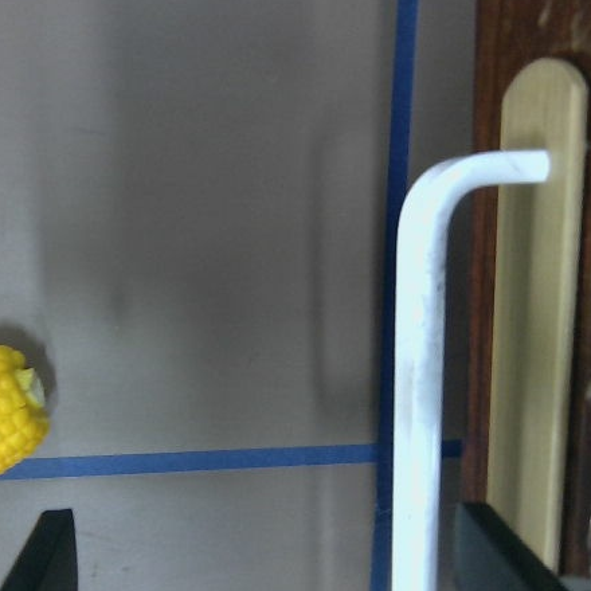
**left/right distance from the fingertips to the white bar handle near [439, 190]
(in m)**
The arm's lateral step to align the jaws with the white bar handle near [439, 190] is 0.039m to the right.

